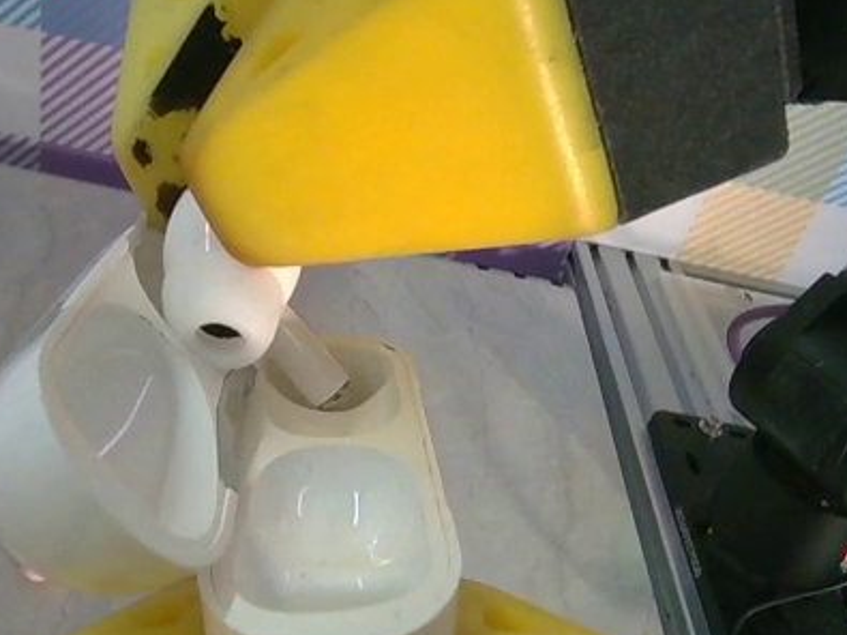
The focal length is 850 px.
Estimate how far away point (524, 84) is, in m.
0.07
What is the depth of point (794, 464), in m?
0.36
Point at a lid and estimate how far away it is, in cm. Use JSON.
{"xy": [97, 479], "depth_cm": 5.5}
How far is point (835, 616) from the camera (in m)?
0.40
